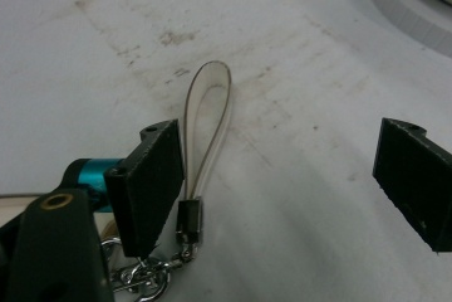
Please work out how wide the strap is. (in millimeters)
20 mm
